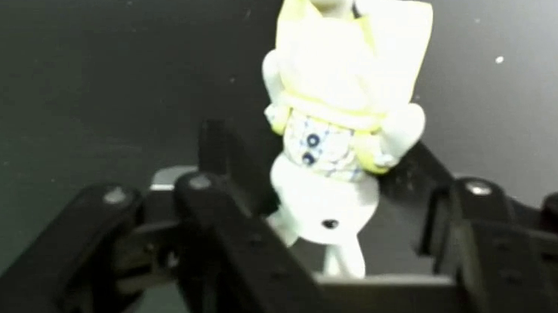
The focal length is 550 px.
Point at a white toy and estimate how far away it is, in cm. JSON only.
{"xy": [341, 66], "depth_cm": 14.9}
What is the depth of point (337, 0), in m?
0.152
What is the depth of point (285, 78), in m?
0.157
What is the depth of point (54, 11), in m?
0.171
